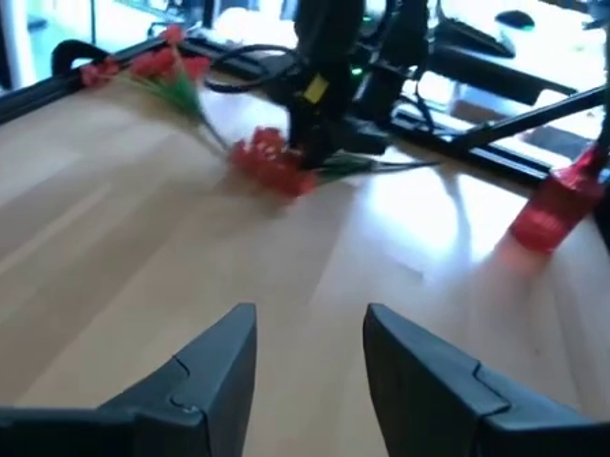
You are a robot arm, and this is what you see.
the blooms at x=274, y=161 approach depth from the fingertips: 42 cm.
